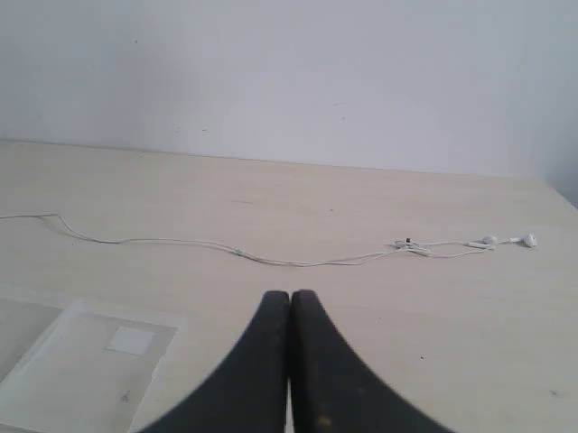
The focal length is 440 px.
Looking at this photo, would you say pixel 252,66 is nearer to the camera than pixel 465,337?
no

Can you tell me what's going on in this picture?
A long, thin white cord with earbuds lies stretched across a light-coloured surface, with a pale translucent object at the lower left and dark gripper jaws in the foreground.

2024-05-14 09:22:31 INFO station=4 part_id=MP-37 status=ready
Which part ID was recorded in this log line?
The recorded part ID is MP-37.

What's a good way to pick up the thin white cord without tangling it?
Lift it gently and coil it loosely.

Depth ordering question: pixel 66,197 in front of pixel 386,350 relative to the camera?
no

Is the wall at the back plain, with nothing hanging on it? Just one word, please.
Yes

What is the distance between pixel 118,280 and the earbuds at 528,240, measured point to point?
approx 0.459 m

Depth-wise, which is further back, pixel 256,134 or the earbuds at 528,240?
Pixel 256,134 is further.

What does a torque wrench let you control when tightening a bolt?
How much torque is applied.

